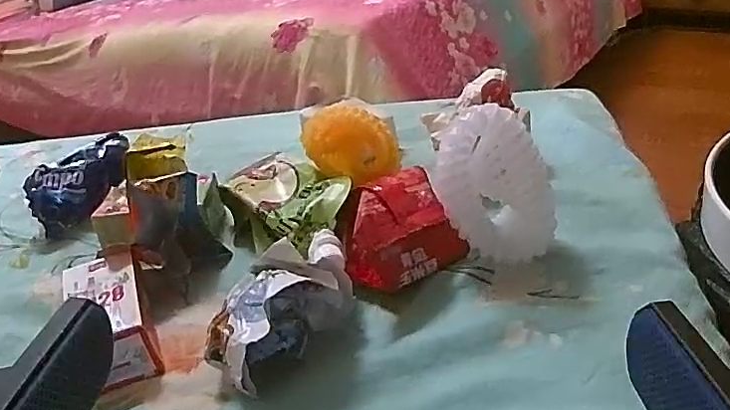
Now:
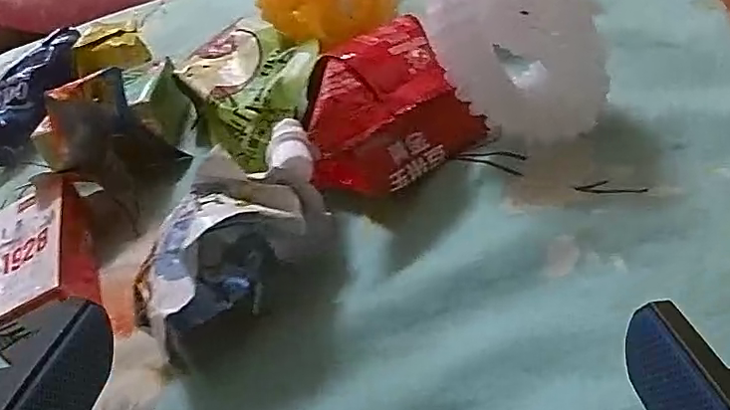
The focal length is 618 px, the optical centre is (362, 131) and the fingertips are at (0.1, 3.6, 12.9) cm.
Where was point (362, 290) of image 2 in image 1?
[375, 349]
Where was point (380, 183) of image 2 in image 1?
[392, 280]
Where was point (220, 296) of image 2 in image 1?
[281, 338]
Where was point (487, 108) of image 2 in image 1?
[470, 236]
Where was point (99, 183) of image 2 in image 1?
[163, 260]
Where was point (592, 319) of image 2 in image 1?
[534, 372]
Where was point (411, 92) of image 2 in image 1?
[419, 218]
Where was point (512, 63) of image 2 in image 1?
[491, 207]
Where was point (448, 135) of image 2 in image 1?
[441, 252]
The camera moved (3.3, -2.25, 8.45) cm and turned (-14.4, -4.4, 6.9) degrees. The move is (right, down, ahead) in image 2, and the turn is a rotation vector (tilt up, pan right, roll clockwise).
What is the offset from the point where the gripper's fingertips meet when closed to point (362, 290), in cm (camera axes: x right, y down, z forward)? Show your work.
Same point in image 1: (375, 349)
Lens distortion: too large to triangulate
Depth: about 18.3 cm
Right of the camera = (x - centre x) * depth / focal length = (362 - 362) * 18.3 / 618 = 0.0 cm
Down from the camera = (y - centre y) * depth / focal length = (290 - 131) * 18.3 / 618 = 4.7 cm
Offset = (right, down, depth) - fingertips = (0.0, 4.7, 18.3) - (0.1, 3.6, 12.9) = (-0.1, 1.1, 5.4) cm
Would the fingertips close on that exact spot? no
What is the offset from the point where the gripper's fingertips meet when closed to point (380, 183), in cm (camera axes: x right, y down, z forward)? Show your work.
Same point in image 1: (392, 280)
Lens distortion: too large to triangulate
Depth: about 20.7 cm
Right of the camera = (x - centre x) * depth / focal length = (380 - 362) * 20.7 / 618 = 0.6 cm
Down from the camera = (y - centre y) * depth / focal length = (183 - 131) * 20.7 / 618 = 1.7 cm
Offset = (right, down, depth) - fingertips = (0.6, 1.7, 20.7) - (0.1, 3.6, 12.9) = (0.5, -1.9, 7.8) cm
Would the fingertips close on that exact spot? no
